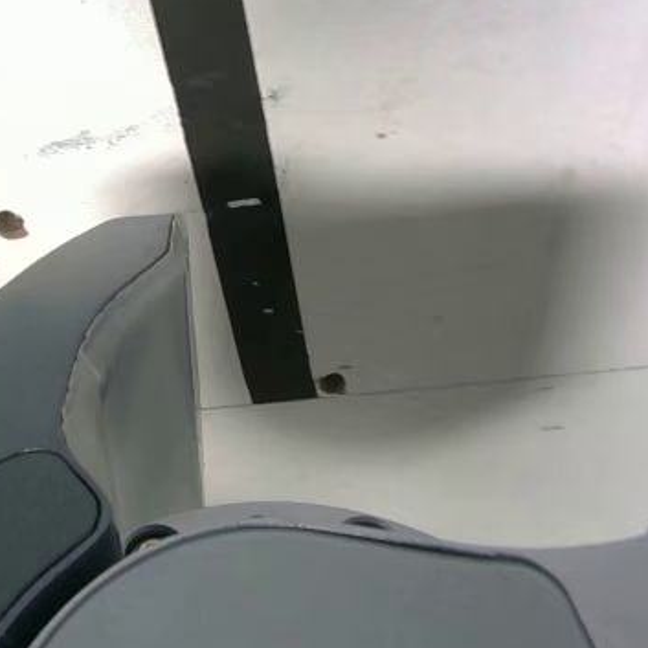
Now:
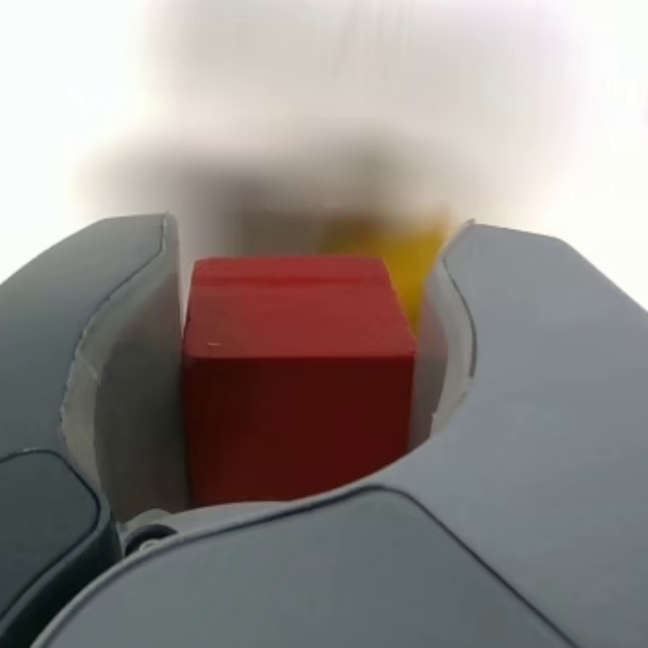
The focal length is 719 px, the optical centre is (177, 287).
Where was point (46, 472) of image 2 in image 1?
on the gripper
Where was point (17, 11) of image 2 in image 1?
out of view
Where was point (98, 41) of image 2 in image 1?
out of view
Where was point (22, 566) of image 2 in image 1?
on the gripper
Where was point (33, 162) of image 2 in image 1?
out of view
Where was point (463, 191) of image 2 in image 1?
out of view
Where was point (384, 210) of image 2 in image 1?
out of view
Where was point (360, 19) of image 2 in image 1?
out of view
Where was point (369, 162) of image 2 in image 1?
out of view
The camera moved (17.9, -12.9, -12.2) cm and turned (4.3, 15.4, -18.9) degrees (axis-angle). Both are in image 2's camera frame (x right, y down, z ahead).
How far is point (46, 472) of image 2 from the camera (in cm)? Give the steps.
In image 1: it moves with the camera, so can't triangulate
Depth ~ 7.2 cm
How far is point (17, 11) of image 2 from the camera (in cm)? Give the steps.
In image 1: out of view, so can't triangulate
Depth ~ 19.3 cm
